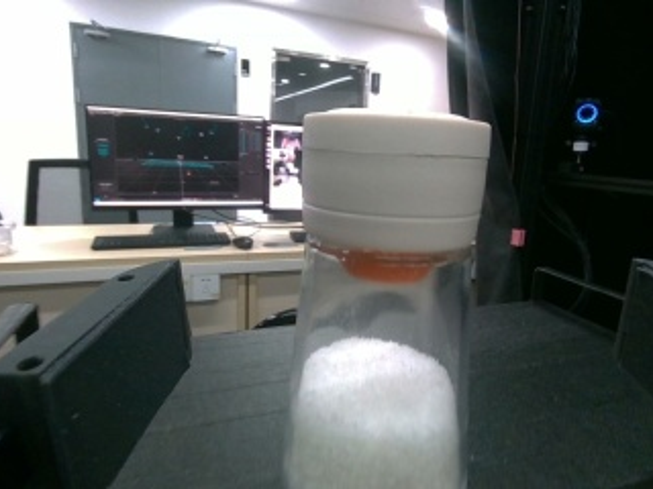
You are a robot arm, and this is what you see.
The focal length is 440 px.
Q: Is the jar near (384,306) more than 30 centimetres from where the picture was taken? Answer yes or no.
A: No
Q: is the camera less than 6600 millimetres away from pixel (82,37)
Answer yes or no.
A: Yes
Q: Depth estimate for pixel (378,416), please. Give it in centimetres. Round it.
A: About 12 centimetres
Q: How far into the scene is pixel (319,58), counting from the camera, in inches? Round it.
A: About 125 inches
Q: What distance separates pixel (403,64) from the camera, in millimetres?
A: About 3323 millimetres
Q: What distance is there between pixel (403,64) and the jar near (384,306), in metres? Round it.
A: About 3.53 metres
